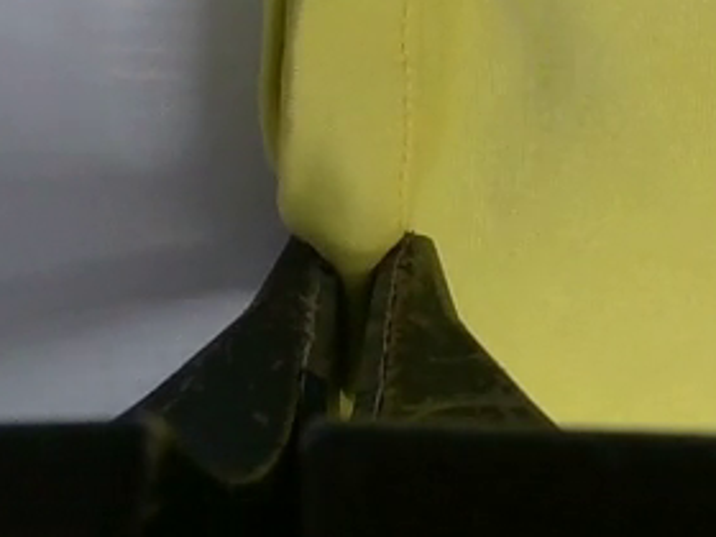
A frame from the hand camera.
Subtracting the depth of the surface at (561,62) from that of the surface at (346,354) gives -4.5cm.
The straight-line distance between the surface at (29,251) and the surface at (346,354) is 5.5cm.
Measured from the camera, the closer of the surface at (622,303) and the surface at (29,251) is the surface at (29,251).
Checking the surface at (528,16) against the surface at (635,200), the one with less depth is the surface at (528,16).
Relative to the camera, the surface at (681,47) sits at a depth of 15.9cm.
